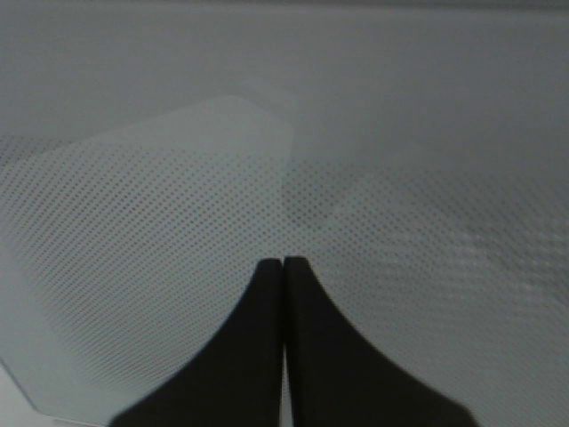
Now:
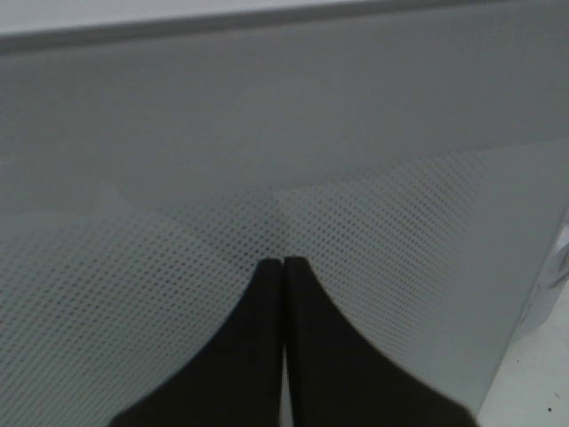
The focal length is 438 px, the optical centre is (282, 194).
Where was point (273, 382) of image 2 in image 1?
on the gripper
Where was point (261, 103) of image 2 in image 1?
out of view
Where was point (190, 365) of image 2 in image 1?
on the gripper
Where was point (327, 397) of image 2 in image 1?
on the gripper
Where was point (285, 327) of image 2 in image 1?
on the gripper
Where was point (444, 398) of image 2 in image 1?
on the gripper
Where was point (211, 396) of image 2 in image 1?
on the gripper
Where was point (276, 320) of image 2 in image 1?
on the gripper
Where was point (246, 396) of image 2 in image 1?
on the gripper
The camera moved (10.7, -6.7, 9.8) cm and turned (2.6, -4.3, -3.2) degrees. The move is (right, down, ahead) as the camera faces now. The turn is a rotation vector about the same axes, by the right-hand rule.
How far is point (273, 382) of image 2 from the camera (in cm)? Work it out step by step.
Same point in image 1: it moves with the camera, so can't triangulate
Depth ≈ 6.7 cm
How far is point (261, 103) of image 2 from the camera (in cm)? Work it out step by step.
Same point in image 1: out of view, so can't triangulate
Depth ≈ 10.7 cm
